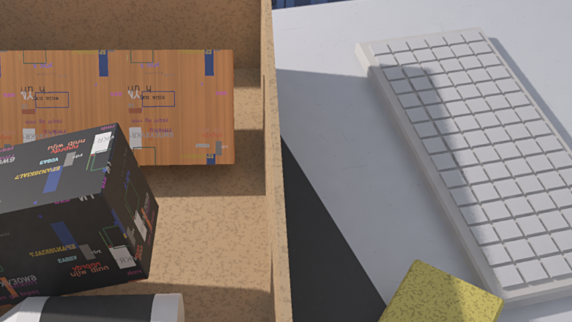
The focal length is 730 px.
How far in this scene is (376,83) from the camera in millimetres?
662

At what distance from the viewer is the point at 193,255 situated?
533mm

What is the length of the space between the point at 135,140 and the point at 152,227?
11.1cm

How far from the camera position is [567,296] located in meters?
0.523

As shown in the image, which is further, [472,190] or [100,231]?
[472,190]

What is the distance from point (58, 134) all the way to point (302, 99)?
21.9 centimetres

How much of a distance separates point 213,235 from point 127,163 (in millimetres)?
122

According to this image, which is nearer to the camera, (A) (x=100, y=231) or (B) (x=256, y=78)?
(A) (x=100, y=231)

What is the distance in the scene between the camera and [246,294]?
1.677 feet

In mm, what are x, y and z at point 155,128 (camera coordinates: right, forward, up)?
(-99, 558, 24)

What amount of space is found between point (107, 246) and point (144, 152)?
5.74 inches

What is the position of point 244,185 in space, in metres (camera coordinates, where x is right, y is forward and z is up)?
(-0.033, 0.582, -0.020)

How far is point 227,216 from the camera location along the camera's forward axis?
0.560m

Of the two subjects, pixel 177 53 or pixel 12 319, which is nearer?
pixel 12 319

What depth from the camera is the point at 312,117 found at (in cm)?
64.6

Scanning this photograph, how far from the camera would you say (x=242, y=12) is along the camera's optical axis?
25.19 inches

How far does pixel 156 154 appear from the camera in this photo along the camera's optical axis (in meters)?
0.559

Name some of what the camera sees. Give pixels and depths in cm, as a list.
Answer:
- keyboard (487,162): 59.2 cm
- box (122,89): 55.4 cm
